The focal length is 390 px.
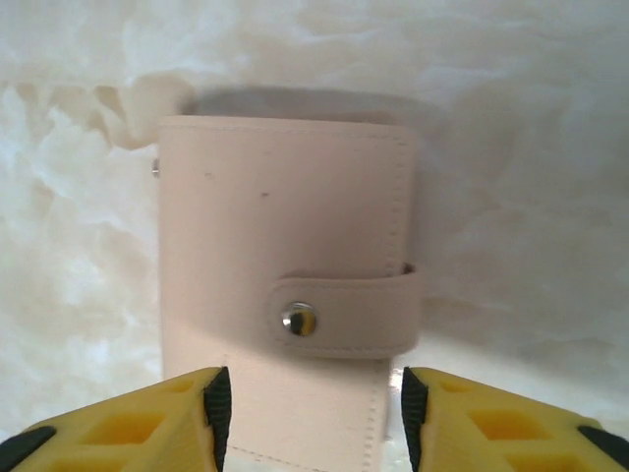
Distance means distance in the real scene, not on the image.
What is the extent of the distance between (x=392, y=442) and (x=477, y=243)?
7.1cm

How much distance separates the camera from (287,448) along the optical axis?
0.397 ft

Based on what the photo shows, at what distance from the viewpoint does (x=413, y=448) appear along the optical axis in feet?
0.277

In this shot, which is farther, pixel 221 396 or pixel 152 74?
pixel 152 74

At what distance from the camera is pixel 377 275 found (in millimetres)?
100

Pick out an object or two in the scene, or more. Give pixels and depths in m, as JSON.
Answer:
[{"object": "card holder", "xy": [285, 256], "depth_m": 0.104}, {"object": "metal snap", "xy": [299, 320], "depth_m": 0.104}]

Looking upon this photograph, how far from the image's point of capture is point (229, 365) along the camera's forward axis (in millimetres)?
117

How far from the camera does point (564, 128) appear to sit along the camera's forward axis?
99 mm

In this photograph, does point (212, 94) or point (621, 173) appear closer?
point (621, 173)

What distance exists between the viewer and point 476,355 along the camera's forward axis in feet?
0.376

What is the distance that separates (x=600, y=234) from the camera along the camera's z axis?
0.332 ft

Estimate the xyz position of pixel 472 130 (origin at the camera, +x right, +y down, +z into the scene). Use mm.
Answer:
(43, -30, 105)

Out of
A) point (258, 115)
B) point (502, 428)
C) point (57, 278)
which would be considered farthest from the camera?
point (57, 278)

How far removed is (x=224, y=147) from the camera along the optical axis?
0.341 feet

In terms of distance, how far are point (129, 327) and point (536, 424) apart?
0.447 ft

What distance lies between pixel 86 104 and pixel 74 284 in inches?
2.71

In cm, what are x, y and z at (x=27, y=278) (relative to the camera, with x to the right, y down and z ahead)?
(-11.8, 1.6, 15.7)
